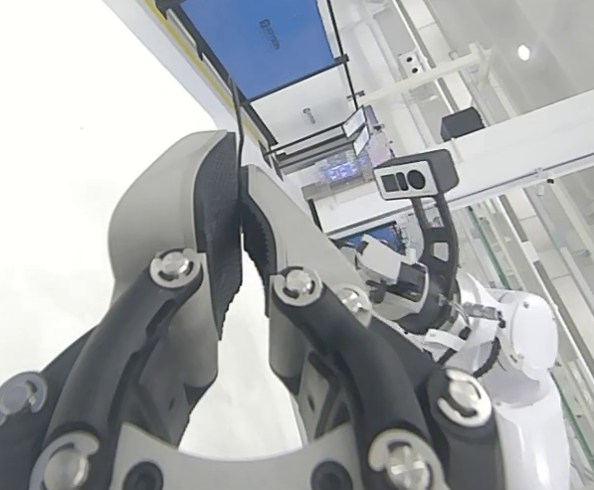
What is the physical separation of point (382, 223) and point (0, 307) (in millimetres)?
4162

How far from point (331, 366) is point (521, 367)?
0.408 m

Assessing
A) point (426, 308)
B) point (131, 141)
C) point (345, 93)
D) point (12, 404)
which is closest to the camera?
point (12, 404)

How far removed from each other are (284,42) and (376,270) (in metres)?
3.003

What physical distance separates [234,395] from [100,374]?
0.475 m

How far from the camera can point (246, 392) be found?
562mm

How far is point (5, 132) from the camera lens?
0.274m

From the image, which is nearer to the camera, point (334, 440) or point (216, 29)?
point (334, 440)

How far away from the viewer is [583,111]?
360.5cm

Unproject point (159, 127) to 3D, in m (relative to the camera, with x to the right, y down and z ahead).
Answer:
(-0.176, -0.150, 0.537)

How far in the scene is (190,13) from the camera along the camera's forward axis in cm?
260.3

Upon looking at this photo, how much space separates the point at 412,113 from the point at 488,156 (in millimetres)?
1292

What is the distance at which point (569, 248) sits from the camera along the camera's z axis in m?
5.083

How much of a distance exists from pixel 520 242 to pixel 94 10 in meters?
5.448

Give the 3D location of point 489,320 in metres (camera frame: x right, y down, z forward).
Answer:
(0.163, 0.060, 0.428)

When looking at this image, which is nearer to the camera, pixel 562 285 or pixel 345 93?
pixel 345 93

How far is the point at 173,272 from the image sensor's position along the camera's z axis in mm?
88

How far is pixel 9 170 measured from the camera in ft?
0.887

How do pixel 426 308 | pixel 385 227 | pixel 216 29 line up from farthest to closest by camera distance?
pixel 385 227
pixel 216 29
pixel 426 308

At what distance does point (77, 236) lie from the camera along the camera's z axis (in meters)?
0.325

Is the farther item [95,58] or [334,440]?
[95,58]

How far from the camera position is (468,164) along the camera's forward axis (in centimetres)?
396.1

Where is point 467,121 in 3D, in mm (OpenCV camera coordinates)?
(1557, -1163, 4201)
